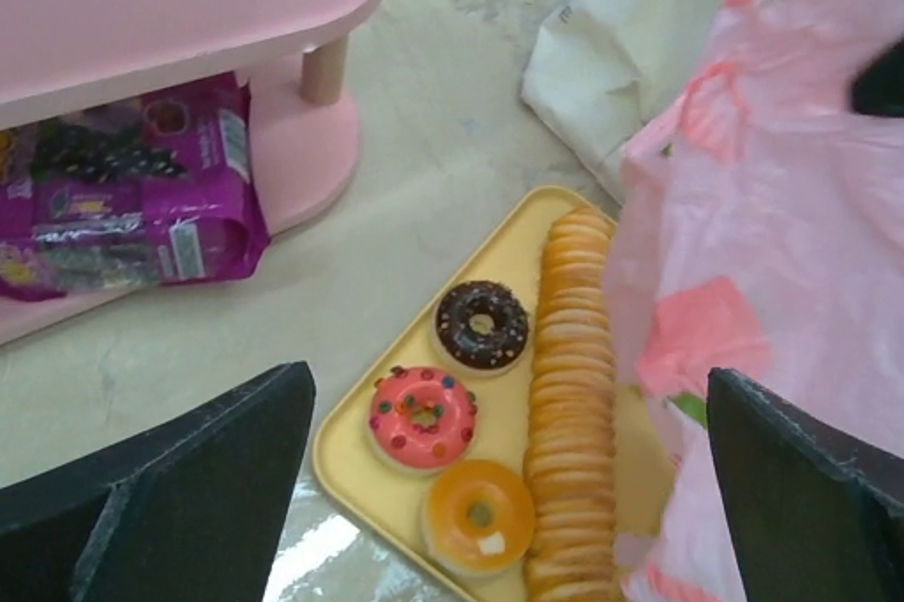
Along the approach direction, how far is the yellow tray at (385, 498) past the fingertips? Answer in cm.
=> 9.3
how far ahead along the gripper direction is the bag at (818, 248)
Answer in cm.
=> 10.6
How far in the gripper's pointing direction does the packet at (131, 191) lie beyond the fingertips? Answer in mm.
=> 197
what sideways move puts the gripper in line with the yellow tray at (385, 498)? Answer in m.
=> 0.088 to the left
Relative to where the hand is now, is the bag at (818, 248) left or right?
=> right
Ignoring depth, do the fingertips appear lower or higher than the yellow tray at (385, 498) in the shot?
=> higher
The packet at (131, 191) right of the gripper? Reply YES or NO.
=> NO
